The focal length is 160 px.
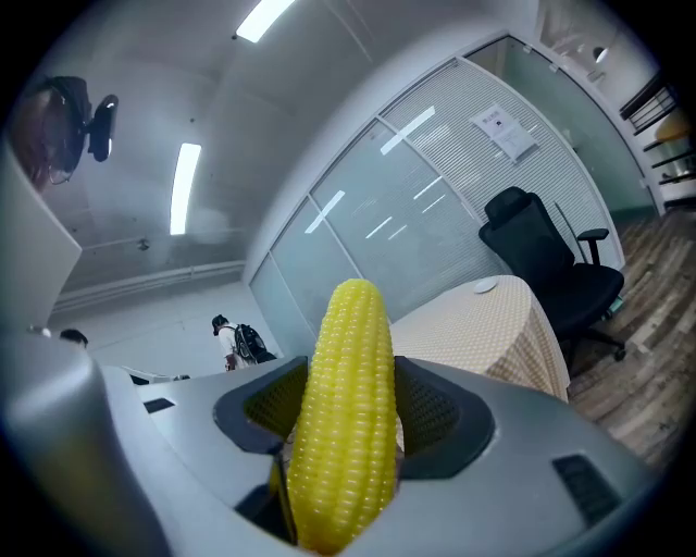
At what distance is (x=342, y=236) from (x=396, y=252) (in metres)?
0.58

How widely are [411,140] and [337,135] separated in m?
0.81

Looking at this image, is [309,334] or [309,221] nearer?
[309,221]

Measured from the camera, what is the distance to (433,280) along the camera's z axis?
1255 mm

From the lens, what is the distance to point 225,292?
8.718 ft

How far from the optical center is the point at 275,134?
5.672ft

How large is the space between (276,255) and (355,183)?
1.47 m

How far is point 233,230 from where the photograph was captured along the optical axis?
2.65m

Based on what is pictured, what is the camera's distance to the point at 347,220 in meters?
1.57

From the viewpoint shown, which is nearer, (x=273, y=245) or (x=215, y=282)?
(x=273, y=245)

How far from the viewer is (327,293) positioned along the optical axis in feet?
6.09

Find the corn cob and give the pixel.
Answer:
(349,370)

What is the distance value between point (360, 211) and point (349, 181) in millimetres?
339

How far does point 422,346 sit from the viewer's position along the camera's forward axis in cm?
63.1

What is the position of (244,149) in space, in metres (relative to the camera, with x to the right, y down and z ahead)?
(-1.499, -1.850, 1.778)

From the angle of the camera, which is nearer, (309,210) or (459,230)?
(459,230)

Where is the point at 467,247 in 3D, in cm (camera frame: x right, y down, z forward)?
(89.4, -23.2, 107.9)

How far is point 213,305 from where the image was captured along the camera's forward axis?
7.974 ft
